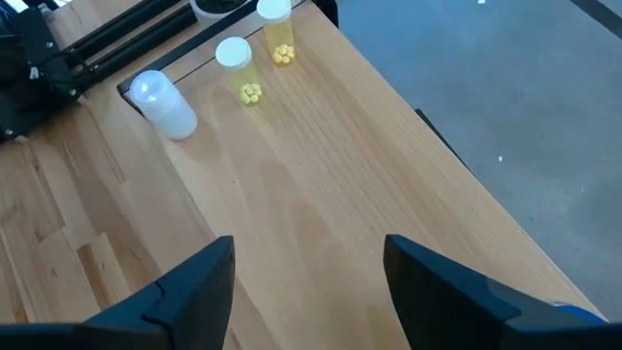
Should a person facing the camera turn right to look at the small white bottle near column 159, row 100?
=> Yes
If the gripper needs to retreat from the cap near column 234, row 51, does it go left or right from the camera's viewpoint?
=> Right
